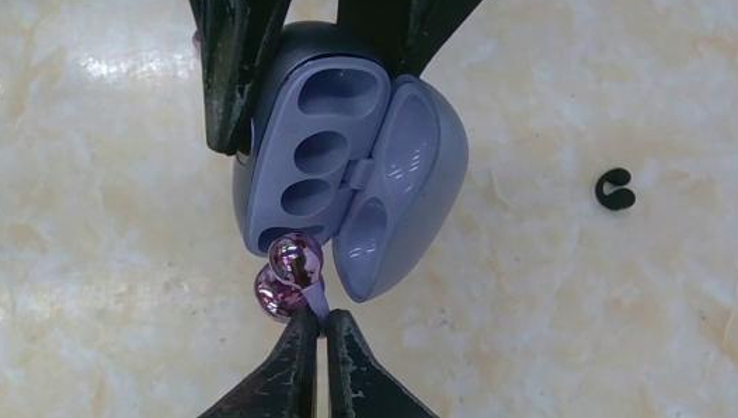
| point (354, 199) camera depth (centimeters) | 15.5 |
| proximity winner point (223, 371) vs point (479, 59) | point (223, 371) |
| point (314, 368) distance from lens (centimeters) | 10.2 |
| point (550, 275) z distance from camera (centimeters) | 38.1 |
